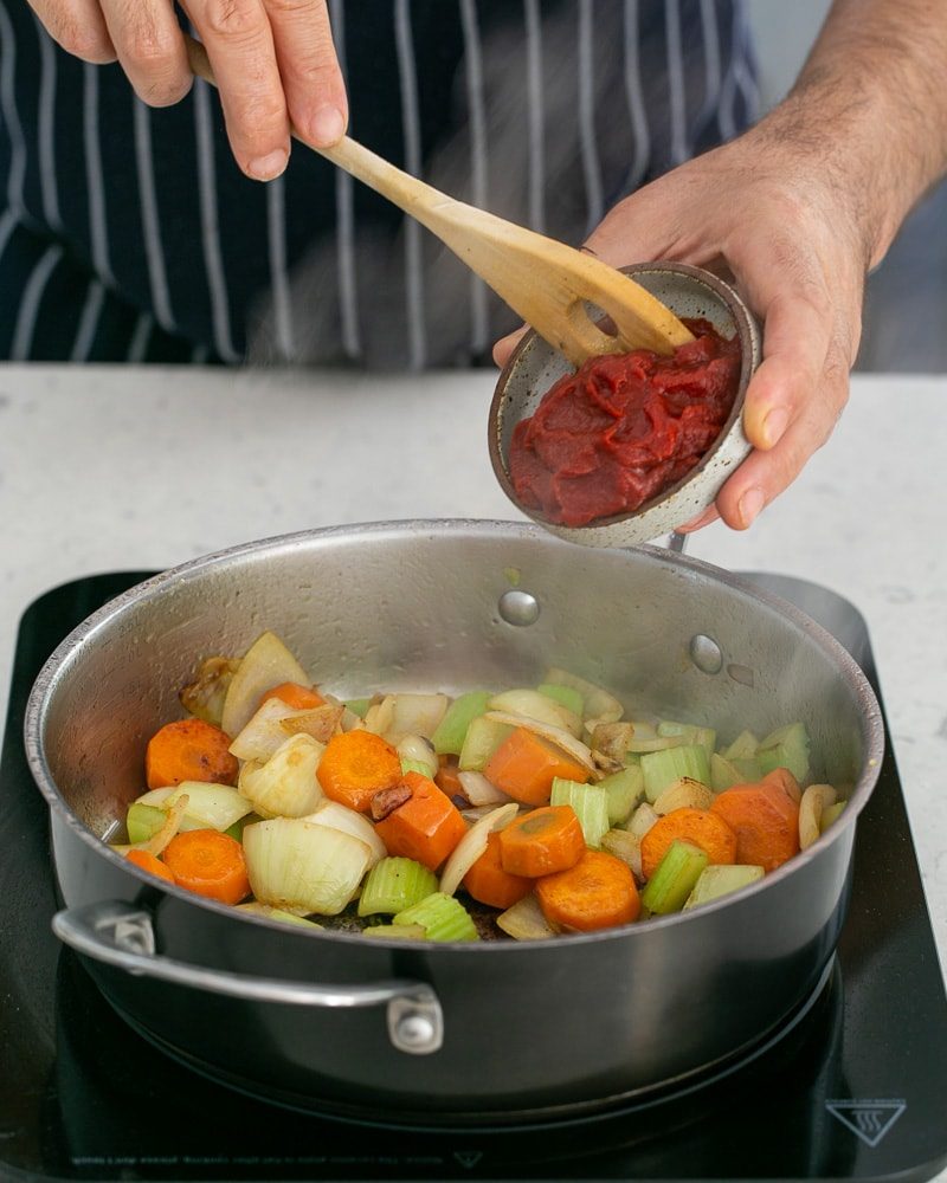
What's the depth to the diced onion at (303, 865)? Answer: roughly 67.4 cm
distance from the small ceramic bowl at (553, 367) to the diced onion at (303, 865)? Answer: roughly 19.6 cm
How far is the wooden spoon at (516, 260) away from the browned carrot slice at (590, 893)? Answer: roughly 20.5 cm
i need the depth for the carrot slice at (691, 833) Answer: roughly 68.4 cm
Estimate the true distance between the carrot slice at (691, 833) and the surface at (662, 349). Answer: roughly 15.8 cm
Find the distance between the browned carrot slice at (590, 893) and the camera. Answer: roughly 66.0 cm
Can you tell how far the wooden spoon is from the camera? Answer: roughly 69.6 cm
Depth estimate for the small ceramic bowl at (553, 367), please. Answer: roughly 74.4 cm
